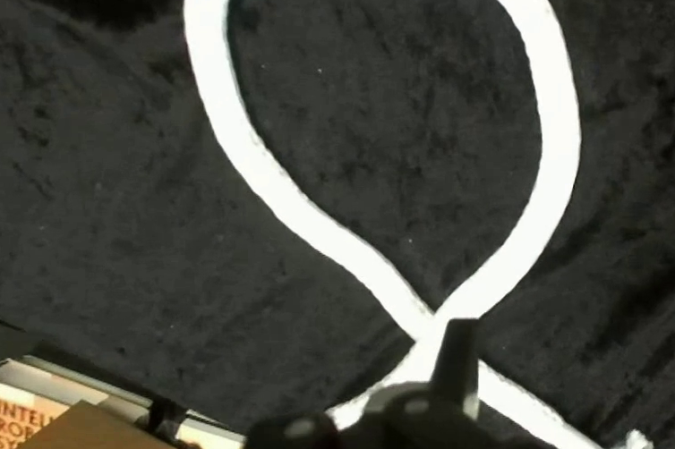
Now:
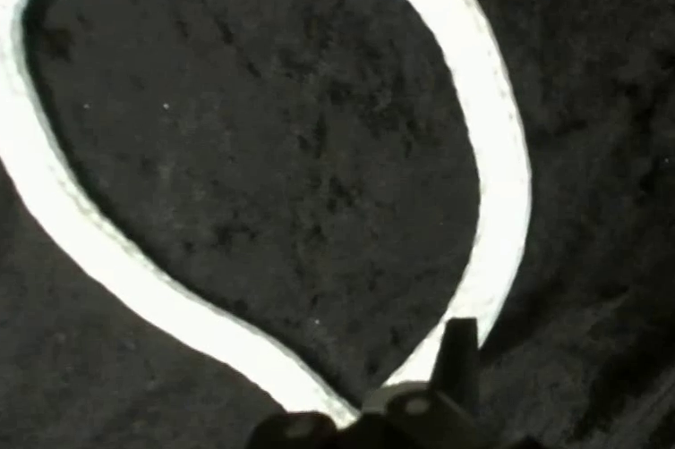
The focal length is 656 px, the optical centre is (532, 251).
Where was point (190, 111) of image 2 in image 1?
[336, 75]
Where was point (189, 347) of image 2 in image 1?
[316, 252]
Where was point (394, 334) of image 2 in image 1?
[466, 255]
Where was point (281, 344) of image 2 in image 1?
[383, 256]
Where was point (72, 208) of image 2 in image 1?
[248, 141]
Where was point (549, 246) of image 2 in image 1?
[589, 196]
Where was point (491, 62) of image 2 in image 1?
[558, 54]
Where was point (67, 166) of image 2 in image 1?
[245, 109]
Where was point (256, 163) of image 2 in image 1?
[379, 117]
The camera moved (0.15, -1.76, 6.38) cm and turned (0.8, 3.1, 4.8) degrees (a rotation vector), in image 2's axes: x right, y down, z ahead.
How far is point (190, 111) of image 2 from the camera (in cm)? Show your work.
Match in image 1: (336, 75)
Lens distortion: small
With the camera's turn undone = (336, 75) rotated by (-0.8, -3.1, -4.8) degrees = (283, 100)
Parallax in x = 283 - 190 = 93 px
Pixels from centre = 283 - 532 = -249 px
Depth = (focal length * move right - pixels from centre * move ahead) / parallax = (656 * 0.15 - (-249) * 6.38) / 93 = (98.4 - (-1588.62)) / 93 = 1687.02 / 93 = 18.1 cm
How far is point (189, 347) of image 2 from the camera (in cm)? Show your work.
Match in image 1: (316, 252)
Lens distortion: small
With the camera's turn undone = (316, 252) rotated by (-0.8, -3.1, -4.8) degrees = (277, 281)
Parallax in x = 277 - 189 = 88 px
Pixels from centre = 277 - 532 = -255 px
Depth = (focal length * move right - pixels from centre * move ahead) / parallax = (656 * 0.15 - (-255) * 6.38) / 88 = (98.4 - (-1626.9)) / 88 = 1725.3 / 88 = 19.6 cm
